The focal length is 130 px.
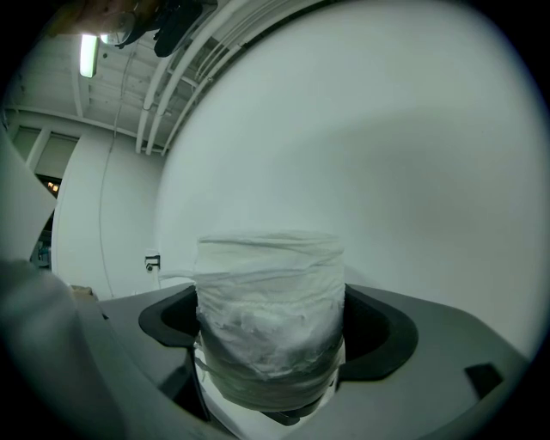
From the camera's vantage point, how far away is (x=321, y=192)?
13.8cm

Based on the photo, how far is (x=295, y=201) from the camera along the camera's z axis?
0.513ft

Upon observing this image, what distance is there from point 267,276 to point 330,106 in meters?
0.217

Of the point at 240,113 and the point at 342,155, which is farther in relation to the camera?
the point at 240,113

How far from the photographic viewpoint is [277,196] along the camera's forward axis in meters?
0.174

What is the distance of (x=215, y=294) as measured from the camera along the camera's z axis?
61 millimetres

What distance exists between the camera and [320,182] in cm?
13.9

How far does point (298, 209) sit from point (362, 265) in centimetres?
9.0

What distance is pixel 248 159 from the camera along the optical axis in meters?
0.224

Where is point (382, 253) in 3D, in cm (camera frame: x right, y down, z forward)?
(9.8, 3.1, 9.5)

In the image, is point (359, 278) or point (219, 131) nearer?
point (359, 278)

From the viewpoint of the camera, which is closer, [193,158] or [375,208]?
[375,208]

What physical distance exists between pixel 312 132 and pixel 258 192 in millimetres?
116

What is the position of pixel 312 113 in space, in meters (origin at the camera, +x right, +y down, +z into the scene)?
(0.056, -0.155, 0.155)

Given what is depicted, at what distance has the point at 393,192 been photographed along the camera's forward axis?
94 millimetres

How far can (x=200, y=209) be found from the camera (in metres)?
0.323

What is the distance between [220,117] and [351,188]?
49.3 cm

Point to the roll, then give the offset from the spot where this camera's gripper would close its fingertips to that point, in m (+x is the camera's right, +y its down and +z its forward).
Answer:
(270, 310), offset (0.005, -0.009, -0.051)
